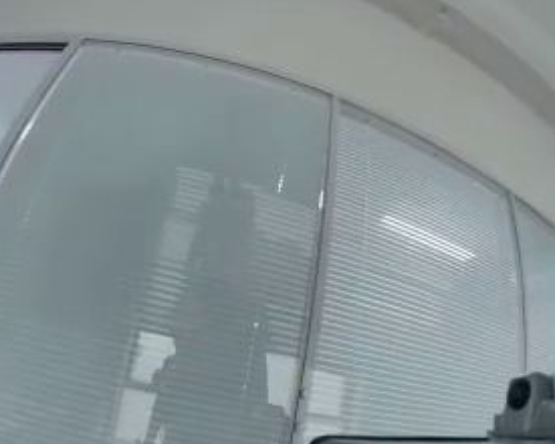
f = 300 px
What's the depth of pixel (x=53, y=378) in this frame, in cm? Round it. 59 cm
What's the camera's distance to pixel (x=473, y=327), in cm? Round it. 109 cm
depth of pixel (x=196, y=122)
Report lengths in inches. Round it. 44 in
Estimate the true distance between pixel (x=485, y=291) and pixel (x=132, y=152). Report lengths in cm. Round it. 148 cm
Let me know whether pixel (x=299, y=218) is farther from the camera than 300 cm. No
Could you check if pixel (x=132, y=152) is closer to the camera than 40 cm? No
